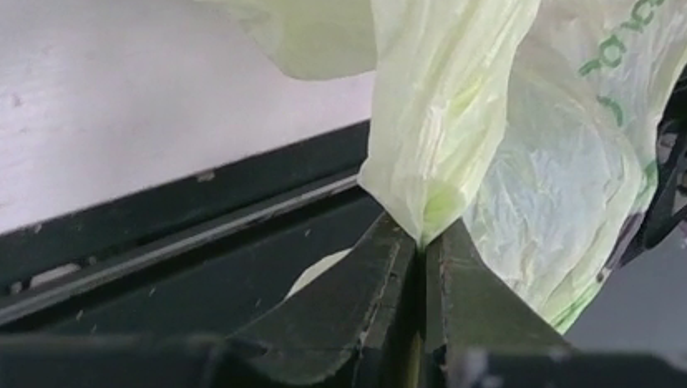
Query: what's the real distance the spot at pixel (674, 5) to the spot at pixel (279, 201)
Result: Approximately 0.172 m.
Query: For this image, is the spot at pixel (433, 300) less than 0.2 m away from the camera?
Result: Yes.
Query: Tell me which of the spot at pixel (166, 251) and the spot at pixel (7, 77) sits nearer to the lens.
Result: The spot at pixel (7, 77) is in front.
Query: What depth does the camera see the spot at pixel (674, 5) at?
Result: 0.221 m or so.
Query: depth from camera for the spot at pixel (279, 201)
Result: It's roughly 0.305 m from the lens.
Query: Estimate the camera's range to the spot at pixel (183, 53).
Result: 0.258 m from the camera.
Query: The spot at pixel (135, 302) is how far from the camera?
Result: 0.282 m or so.
